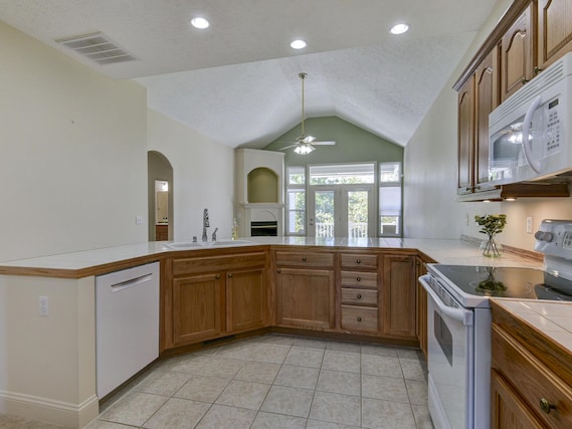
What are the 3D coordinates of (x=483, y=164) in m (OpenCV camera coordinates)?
(1.22, -0.31, 2.00)

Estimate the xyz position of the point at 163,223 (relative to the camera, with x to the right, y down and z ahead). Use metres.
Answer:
(-2.83, 0.21, 7.10)

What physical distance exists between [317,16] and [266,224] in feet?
20.5

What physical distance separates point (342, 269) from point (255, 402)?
4.28 ft

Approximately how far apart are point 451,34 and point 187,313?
11.3 ft

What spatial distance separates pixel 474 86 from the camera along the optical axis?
7.22 ft

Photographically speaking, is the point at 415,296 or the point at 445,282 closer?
the point at 445,282

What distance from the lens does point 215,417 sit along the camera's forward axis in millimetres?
1838

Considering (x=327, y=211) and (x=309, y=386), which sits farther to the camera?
(x=327, y=211)

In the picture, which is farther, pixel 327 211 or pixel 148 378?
pixel 327 211

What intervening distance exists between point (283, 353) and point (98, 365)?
1.44m

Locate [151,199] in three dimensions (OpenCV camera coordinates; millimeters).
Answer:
(-2689, -299, 6133)

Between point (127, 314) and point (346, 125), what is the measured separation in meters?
7.57

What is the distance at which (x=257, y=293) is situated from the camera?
291cm

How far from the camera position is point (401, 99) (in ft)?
15.9

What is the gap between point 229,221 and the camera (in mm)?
7842

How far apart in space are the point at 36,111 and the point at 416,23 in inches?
131

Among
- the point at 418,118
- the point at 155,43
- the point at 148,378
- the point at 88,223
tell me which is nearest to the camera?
the point at 148,378

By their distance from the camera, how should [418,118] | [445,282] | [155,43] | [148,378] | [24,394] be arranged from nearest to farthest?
[445,282] → [24,394] → [148,378] → [155,43] → [418,118]

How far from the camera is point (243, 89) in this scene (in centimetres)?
548

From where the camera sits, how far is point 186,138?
5857 mm

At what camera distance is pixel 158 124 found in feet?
16.5

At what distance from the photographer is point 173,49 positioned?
9.17 feet
